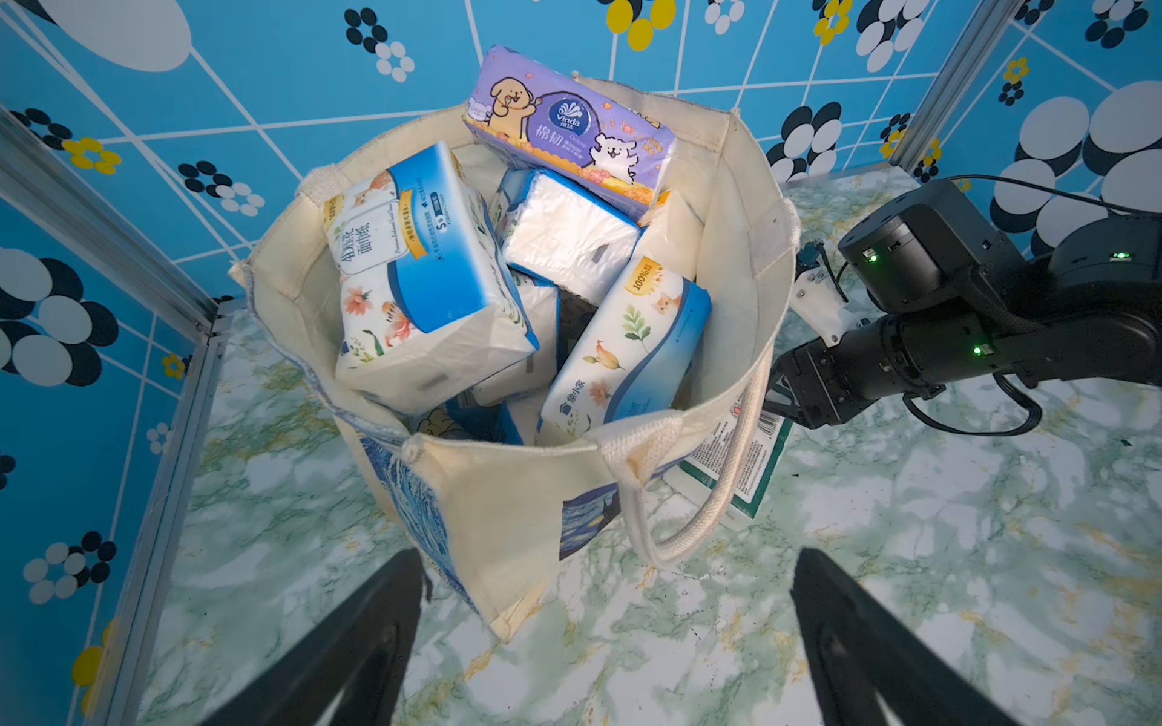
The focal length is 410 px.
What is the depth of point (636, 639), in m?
0.36
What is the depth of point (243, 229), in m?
0.52
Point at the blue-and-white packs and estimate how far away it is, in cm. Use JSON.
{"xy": [623, 353], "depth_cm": 25.4}
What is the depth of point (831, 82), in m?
0.65
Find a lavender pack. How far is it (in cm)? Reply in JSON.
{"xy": [565, 126], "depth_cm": 26.8}
